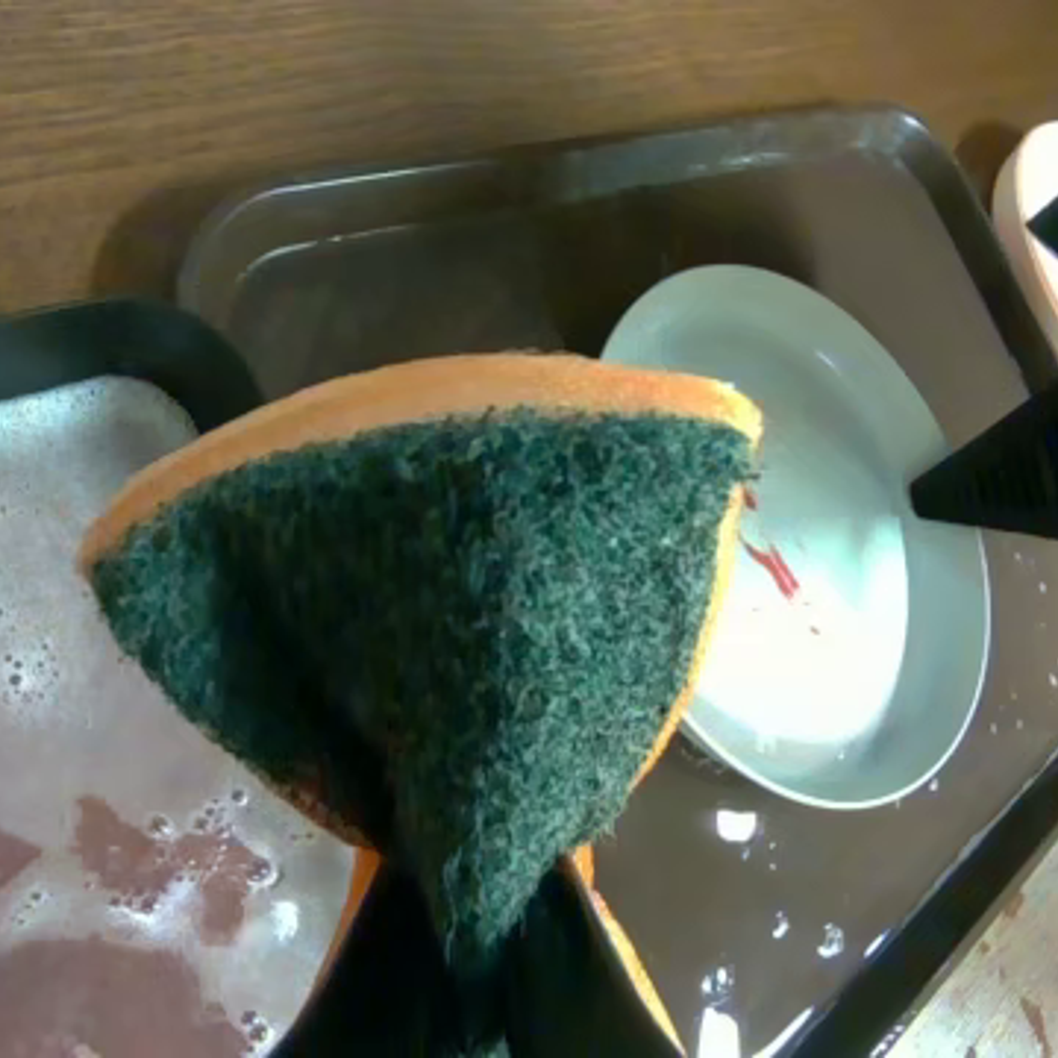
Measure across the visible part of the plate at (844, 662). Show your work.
Physical span ≈ 19.1 cm
Opposite edges: (752, 268), (871, 805)
Span in the image = √((871 - 752)² + (805 - 268)²) = 550 px
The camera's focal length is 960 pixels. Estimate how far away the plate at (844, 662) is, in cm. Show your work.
Depth = focal length × physical span / span in the image = 960 × 19.1 / 550 = 33.3 cm
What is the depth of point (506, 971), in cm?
7.3
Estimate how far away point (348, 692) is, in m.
0.079
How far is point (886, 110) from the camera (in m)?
0.451
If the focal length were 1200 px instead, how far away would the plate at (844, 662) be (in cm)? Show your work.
Depth = focal length × physical span / span in the image = 1200 × 19.1 / 550 = 41.7 cm
